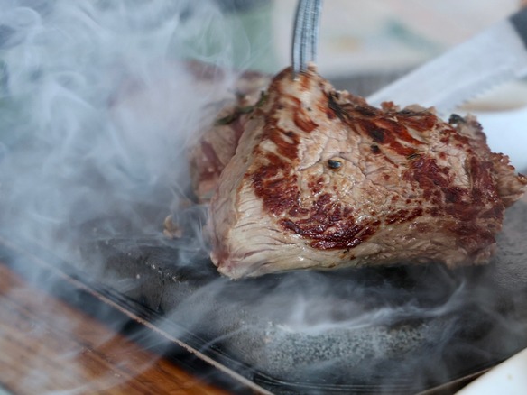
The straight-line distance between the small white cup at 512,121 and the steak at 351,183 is 18 cm.
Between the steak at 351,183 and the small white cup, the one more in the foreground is the steak.
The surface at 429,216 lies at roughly 40 cm from the camera.
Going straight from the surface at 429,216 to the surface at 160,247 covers 11 cm.
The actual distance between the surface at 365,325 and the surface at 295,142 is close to 7 cm.
